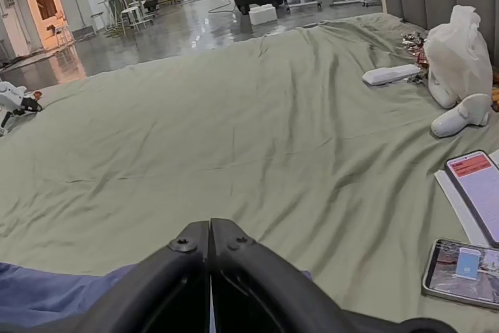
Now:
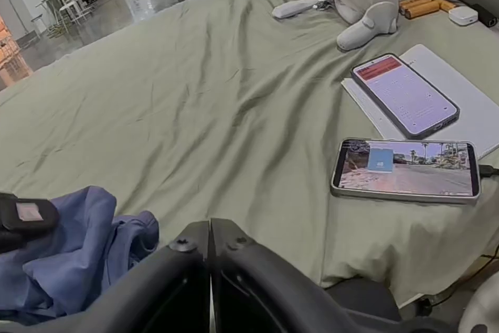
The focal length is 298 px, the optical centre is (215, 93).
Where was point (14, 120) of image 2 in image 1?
[69, 124]
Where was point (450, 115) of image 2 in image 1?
out of view
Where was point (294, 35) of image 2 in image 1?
[386, 108]
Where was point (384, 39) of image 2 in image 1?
[475, 131]
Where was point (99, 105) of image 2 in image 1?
[171, 137]
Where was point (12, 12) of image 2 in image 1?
[73, 3]
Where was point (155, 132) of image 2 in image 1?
[240, 188]
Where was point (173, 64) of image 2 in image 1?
[256, 111]
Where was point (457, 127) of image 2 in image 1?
out of view
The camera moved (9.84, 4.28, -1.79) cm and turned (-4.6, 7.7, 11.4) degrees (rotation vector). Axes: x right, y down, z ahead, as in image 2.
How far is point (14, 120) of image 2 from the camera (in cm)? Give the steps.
Match in image 1: (69, 124)
Lens distortion: too large to triangulate
Depth ≈ 79.7 cm
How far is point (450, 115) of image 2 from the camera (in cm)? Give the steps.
Match in image 1: out of view, so can't triangulate
Depth ≈ 27.8 cm
